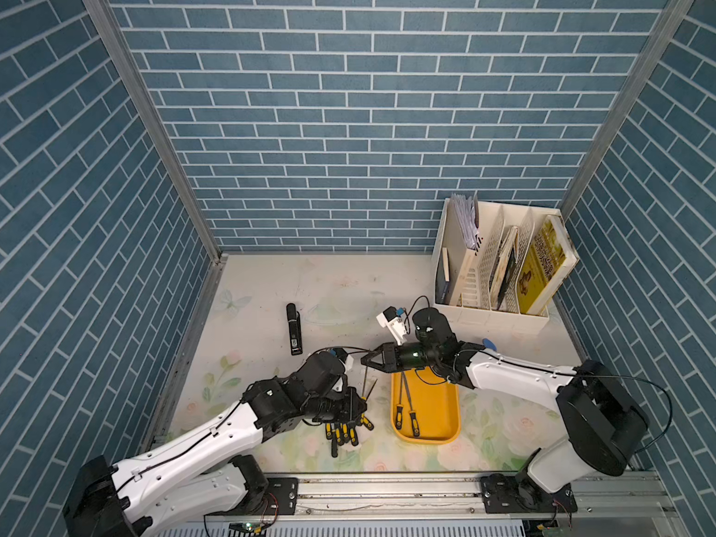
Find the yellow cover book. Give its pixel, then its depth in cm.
(553, 259), 90.1 cm
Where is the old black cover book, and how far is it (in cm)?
(501, 284), 103.9 cm
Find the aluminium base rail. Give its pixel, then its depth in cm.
(592, 512), 73.4 cm
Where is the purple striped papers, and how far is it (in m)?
(466, 207), 0.936 m
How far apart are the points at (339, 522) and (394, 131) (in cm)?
95.4
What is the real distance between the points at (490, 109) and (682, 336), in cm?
67.8
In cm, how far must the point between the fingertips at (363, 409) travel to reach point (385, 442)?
14.6
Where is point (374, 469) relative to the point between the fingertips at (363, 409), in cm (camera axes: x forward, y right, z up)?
4.1, 2.5, -15.6
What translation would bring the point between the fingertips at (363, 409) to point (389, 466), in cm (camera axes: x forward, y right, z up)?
5.1, 6.0, -15.2
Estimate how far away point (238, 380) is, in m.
0.931
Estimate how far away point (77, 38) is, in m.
0.692
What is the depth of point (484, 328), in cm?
102.0
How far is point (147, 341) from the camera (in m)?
0.878
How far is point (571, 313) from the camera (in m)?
1.109
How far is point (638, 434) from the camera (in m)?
0.464
